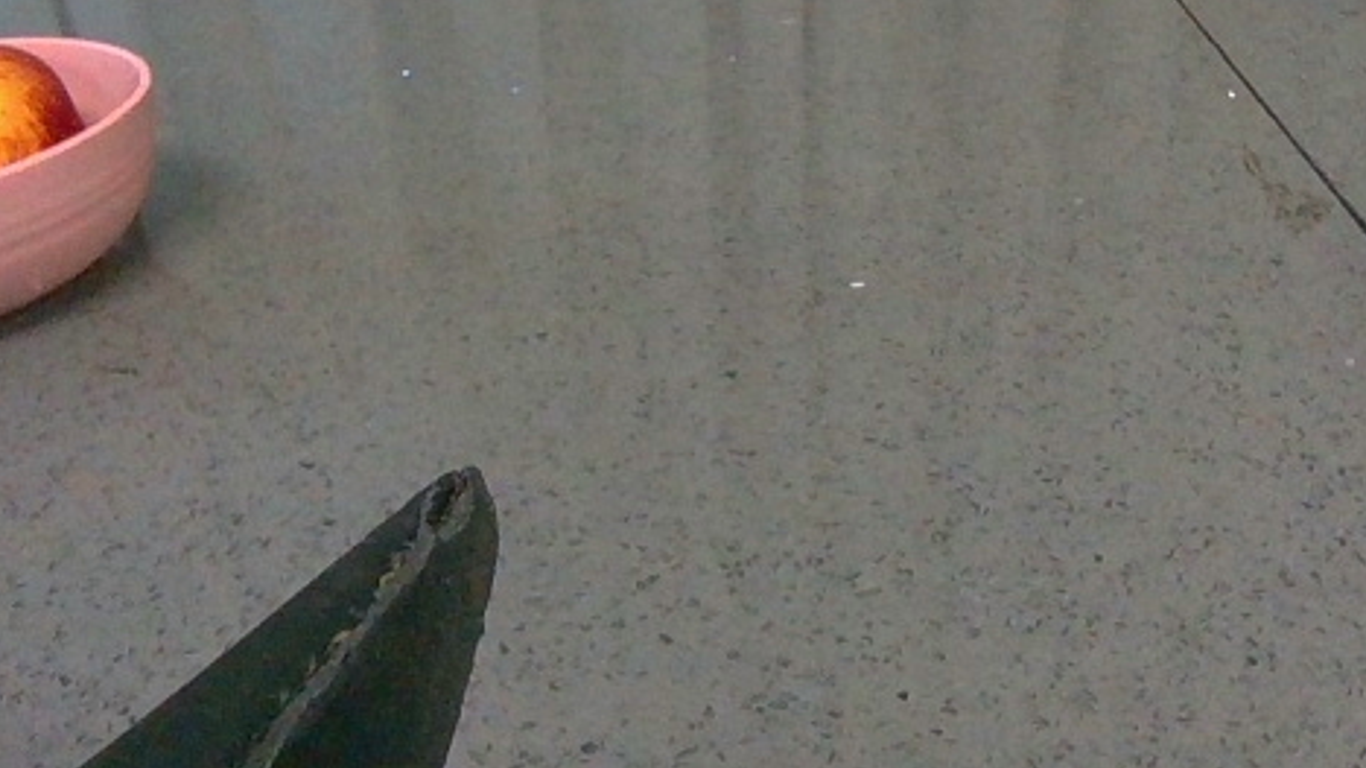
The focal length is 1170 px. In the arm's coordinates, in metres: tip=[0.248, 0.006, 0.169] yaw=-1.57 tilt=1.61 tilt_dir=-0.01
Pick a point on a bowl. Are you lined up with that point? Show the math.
Bowl: at (4, 235)
Spot straight below the gripper: below the picture
Error right in the picture ≈ -0.237 m
Error up in the picture ≈ 0.199 m
Picture right, in the arm's axes = (cos(yaw), sin(yaw)) = (cos(-1.57), sin(-1.57)) = (0.001, -1.000)
Picture up, in the arm's axes = (-sin(yaw), cos(yaw)) = (1.000, 0.001)
Move = error right · picture right + error up · picture up = -0.237 · (0.001, -1.000) + 0.199 · (1.000, 0.001) = (0.199, 0.237) m
New position = tip + move = (0.248, 0.006) + (0.199, 0.237) = (0.447, 0.243) m
Length of the move = √(0.199² + 0.237²) = 0.309 m
Lined up (within 0.02 m)? 0.309 ≥ 0.02, so no
